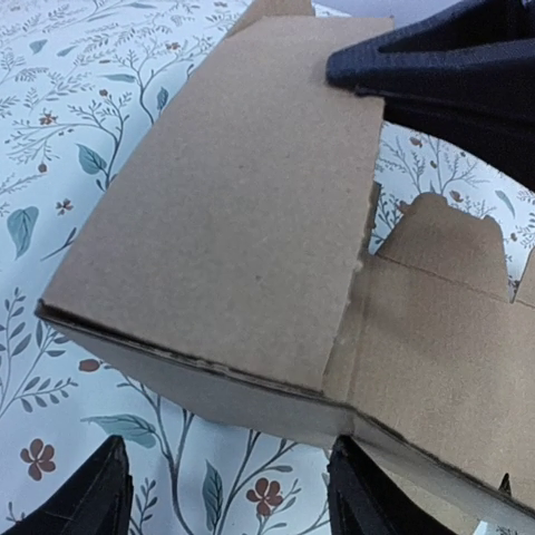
- gripper to the floral cloth @ (10, 122): go left or go right?
- left
- to point at the box @ (221, 278) how must the gripper move in left right and up down
Measure in inches.
- left 0.1 in; up 2.3 in
- The floral cloth @ (10, 122) — how far ahead of the fingertips along the approach axis (inches)?
- 7.6 in
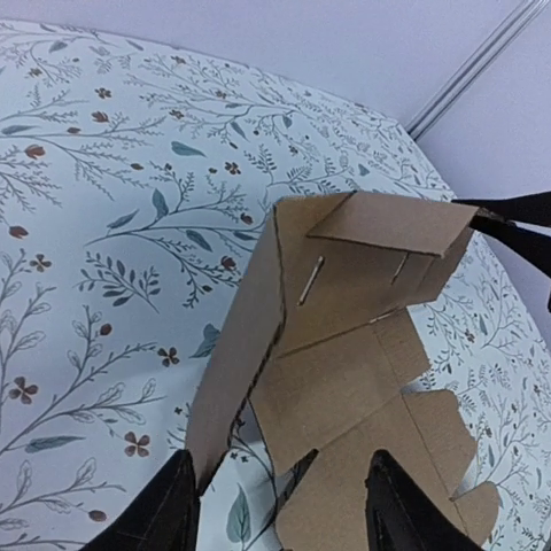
- gripper to the box @ (319, 343): go left or go right?
- right
- to point at the floral cloth @ (105, 172) how must the gripper move in left right and up down
Measure in inches.
- left 5.1 in; up 1.6 in
- The box @ (319, 343) — how far ahead of the fingertips along the approach axis (inches)?
- 6.1 in
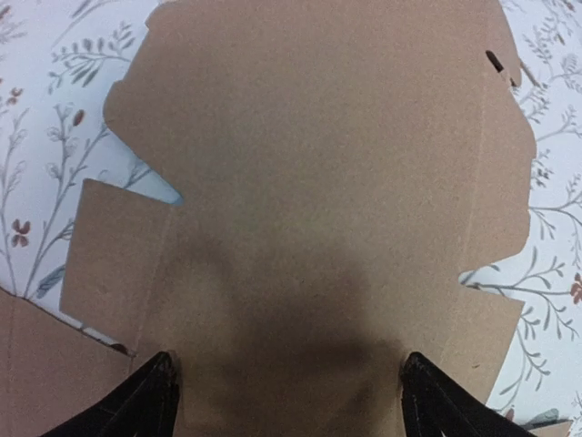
- gripper to the paper box @ (344, 145): go left or go right?
- right
- to point at the floral cloth @ (65, 49) how must the gripper move in left right and up down
Measure in inches.
- left 4.6 in; up 4.5 in
- The paper box @ (344, 145) — how far ahead of the fingertips along the approach axis (inches)?
- 1.9 in
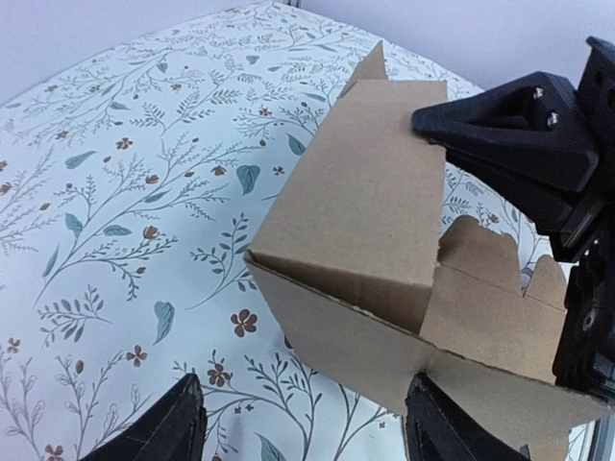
- gripper to the box @ (375, 306): go left or go right?
- right
- to point at the floral cloth @ (148, 160) how must the gripper move in left right and up down
Measure in inches.
- left 5.3 in; up 1.2 in
- The box @ (375, 306) — how far ahead of the fingertips along the approach axis (inches)?
- 0.6 in
